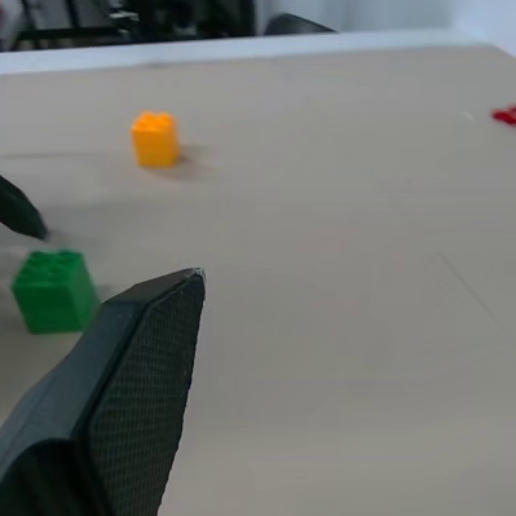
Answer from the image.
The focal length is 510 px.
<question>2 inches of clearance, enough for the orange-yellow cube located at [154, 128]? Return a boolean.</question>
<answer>true</answer>
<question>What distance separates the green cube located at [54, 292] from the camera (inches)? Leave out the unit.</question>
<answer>10.9</answer>
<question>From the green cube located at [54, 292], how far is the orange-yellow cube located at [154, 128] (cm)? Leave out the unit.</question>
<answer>20.3</answer>
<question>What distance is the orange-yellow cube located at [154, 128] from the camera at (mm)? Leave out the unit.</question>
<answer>439</answer>
